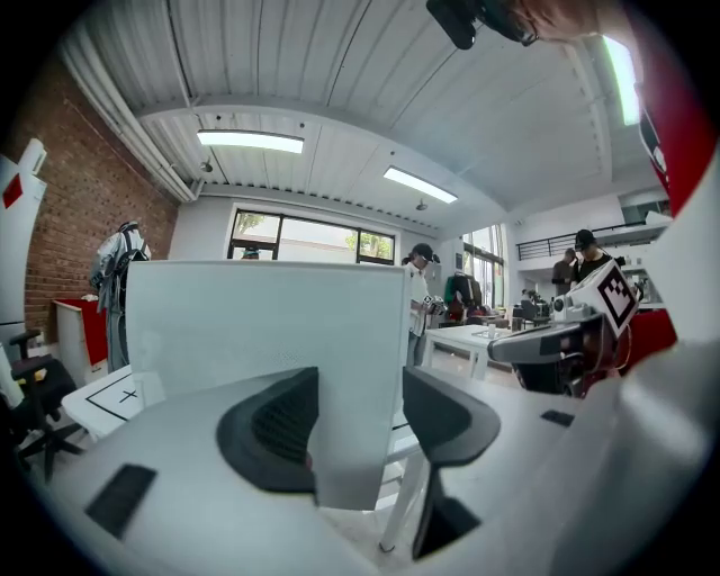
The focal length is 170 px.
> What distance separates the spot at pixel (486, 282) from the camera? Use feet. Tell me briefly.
Looks like 17.1 ft.
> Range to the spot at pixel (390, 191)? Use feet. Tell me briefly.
9.0 ft, roughly.
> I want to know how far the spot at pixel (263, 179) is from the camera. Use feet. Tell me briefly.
Roughly 7.7 ft.
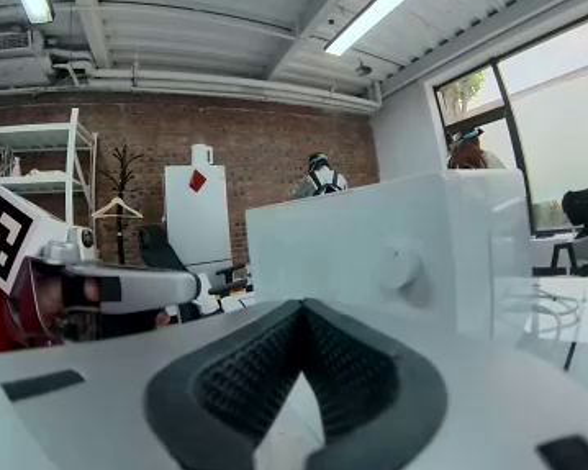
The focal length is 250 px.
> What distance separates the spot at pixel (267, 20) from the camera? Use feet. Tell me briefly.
Looks like 5.8 ft.
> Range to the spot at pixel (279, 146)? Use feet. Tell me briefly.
9.5 ft, roughly.
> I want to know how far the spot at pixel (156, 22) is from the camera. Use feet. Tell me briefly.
Roughly 5.2 ft.
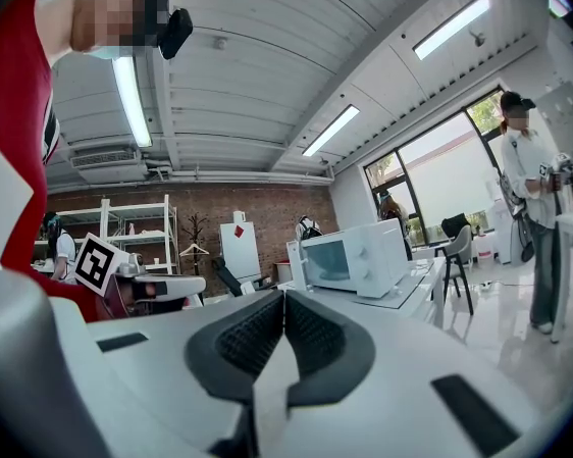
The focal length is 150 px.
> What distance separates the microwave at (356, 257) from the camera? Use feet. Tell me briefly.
Looks like 1.6 ft.
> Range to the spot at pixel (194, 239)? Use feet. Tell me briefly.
7.0 ft, roughly.
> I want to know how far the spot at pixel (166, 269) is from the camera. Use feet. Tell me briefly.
Roughly 7.1 ft.
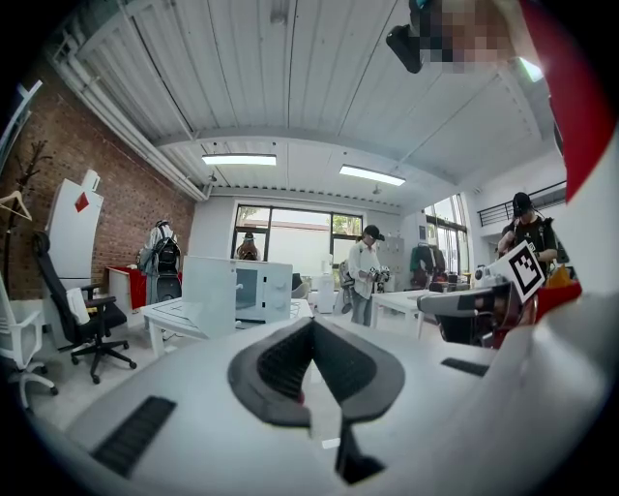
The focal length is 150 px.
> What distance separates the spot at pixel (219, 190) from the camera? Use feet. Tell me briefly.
Looks like 10.5 ft.
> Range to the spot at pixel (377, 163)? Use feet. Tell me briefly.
7.4 ft, roughly.
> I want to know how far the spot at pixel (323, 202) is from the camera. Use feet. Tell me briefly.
Roughly 12.1 ft.
